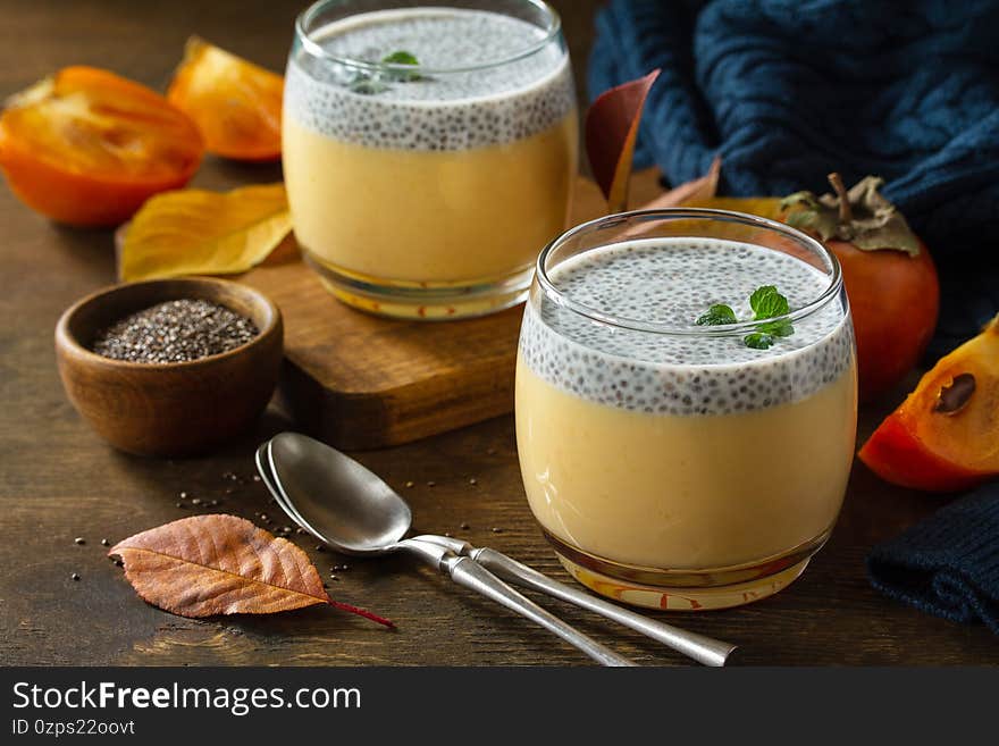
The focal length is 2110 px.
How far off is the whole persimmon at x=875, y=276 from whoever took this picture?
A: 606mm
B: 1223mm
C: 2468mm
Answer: A
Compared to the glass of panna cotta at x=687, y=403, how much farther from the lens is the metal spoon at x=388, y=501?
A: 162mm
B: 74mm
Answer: B
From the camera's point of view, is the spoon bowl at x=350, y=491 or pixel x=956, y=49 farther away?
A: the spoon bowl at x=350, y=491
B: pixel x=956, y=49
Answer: B
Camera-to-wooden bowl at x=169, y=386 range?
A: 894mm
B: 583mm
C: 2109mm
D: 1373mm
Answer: B
